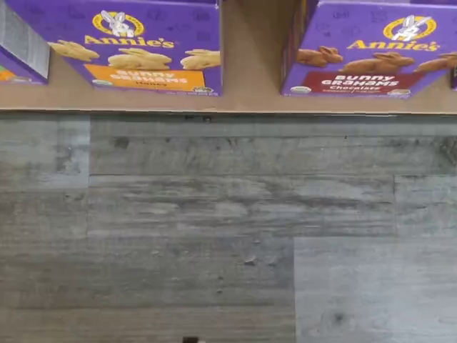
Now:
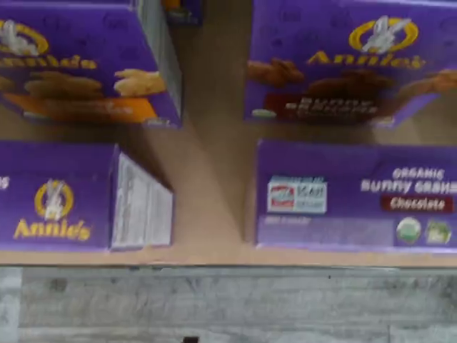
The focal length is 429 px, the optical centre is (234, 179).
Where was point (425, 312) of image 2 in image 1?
[424, 165]
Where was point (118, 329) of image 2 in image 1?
[172, 177]
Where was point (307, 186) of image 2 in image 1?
out of view
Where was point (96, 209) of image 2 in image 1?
out of view
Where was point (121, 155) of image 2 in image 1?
out of view
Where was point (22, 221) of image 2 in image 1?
out of view
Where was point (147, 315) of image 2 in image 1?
[195, 167]
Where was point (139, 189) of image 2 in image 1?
out of view
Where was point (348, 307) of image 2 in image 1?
[361, 161]
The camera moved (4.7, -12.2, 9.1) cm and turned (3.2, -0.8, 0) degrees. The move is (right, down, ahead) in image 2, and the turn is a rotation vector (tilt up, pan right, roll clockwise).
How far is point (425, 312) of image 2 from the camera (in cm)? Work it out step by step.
Match in image 1: (424, 165)
Lens distortion: small
With the camera's turn undone = (424, 165) rotated by (-3.2, 0.8, 0) degrees = (431, 189)
Parallax in y = 189 - 312 = -123 px
Pixels from centre = 189 - 179 = 10 px
Depth = (focal length · move down - pixels from centre · move ahead) / parallax = (429 · (-12.2) - 10 · 9.1) / (-123) = (-5233.8 - 91) / (-123) = -5324.8 / (-123) = 43.3 cm
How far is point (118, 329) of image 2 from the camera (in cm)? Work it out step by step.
Match in image 1: (172, 177)
Lens distortion: small
With the camera's turn undone = (172, 177) rotated by (-3.2, 0.8, 0) degrees = (178, 201)
Parallax in y = 201 - 329 = -128 px
Pixels from centre = 201 - 179 = 22 px
Depth = (focal length · move down - pixels from centre · move ahead) / parallax = (429 · (-12.2) - 22 · 9.1) / (-128) = (-5233.8 - 200.2) / (-128) = -5434 / (-128) = 42.5 cm
